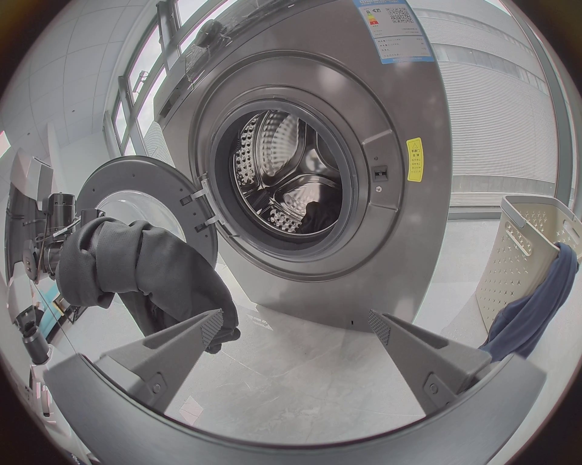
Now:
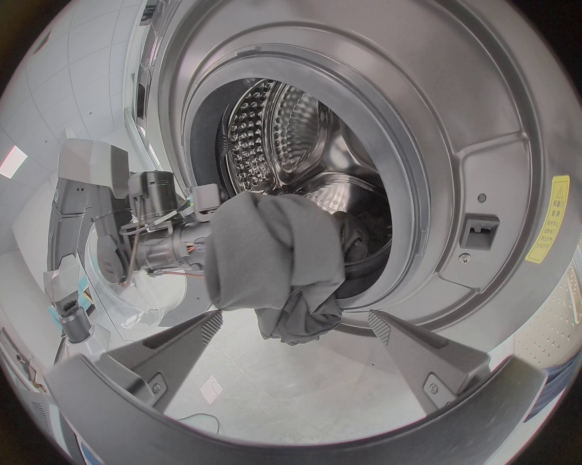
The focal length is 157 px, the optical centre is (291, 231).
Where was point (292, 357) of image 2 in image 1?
[279, 336]
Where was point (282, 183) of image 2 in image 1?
[265, 186]
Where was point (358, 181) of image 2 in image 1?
[325, 180]
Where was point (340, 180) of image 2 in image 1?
[312, 181]
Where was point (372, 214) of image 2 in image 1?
[337, 203]
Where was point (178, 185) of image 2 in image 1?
[191, 174]
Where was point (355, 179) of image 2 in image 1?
[323, 179]
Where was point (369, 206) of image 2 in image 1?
[334, 199]
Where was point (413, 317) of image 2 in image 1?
[366, 242]
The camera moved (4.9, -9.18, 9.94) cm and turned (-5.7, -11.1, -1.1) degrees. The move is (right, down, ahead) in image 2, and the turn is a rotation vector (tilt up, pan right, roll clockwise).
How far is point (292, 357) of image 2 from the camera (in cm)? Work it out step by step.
Same point in image 1: (279, 336)
Lens distortion: too large to triangulate
Depth by eye ≈ 42.7 cm
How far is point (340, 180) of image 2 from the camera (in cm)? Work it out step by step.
Same point in image 1: (312, 181)
Lens distortion: small
Without the rotation = (312, 181) rotated by (5.7, 11.1, 1.1) degrees = (347, 161)
Parallax in y = 161 − 180 = -19 px
Pixels from centre = 161 − 231 = -70 px
Depth = (focal length × move down − pixels from centre × move ahead) / parallax = (157 × (-9.18) − (-70) × 9.94) / (-19) = (-1441.26 − (-695.8)) / (-19) = -745.46 / (-19) = 39.2 cm
